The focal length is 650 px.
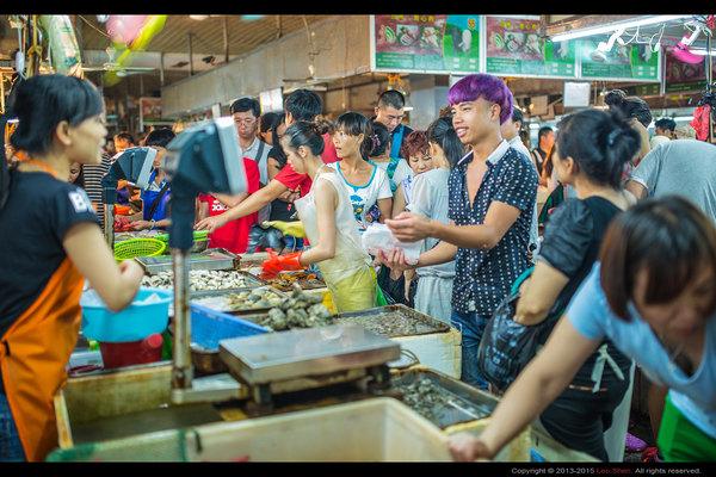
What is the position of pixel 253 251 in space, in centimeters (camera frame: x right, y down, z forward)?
(-81, 10, 507)

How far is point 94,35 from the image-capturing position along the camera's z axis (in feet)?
38.1

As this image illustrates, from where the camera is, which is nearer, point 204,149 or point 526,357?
point 204,149

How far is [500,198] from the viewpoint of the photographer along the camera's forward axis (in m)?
2.87

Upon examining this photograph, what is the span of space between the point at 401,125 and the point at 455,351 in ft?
12.0

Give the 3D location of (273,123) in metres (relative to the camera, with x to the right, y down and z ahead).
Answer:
(-0.74, -1.01, 5.75)

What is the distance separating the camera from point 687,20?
5.73m

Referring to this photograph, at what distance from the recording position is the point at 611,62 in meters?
9.55

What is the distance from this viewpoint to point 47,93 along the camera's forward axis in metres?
1.94

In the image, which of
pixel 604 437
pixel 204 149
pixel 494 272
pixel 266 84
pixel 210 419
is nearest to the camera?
pixel 204 149

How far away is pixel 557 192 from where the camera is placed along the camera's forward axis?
6.38 meters

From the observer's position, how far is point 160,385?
6.95ft

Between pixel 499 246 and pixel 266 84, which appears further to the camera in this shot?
pixel 266 84

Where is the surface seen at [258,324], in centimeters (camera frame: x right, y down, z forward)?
(-36, 32, 239)

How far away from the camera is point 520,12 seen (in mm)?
3650

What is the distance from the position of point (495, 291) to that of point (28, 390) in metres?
1.91

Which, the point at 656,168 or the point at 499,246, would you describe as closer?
the point at 499,246

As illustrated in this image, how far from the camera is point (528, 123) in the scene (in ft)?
34.9

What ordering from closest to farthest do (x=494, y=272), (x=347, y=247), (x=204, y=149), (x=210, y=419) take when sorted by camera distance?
(x=204, y=149) < (x=210, y=419) < (x=494, y=272) < (x=347, y=247)

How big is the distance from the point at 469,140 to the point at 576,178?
910 mm

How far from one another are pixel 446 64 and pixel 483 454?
7.19 metres

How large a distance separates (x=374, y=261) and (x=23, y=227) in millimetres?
2175

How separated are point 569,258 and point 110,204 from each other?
2.47 m
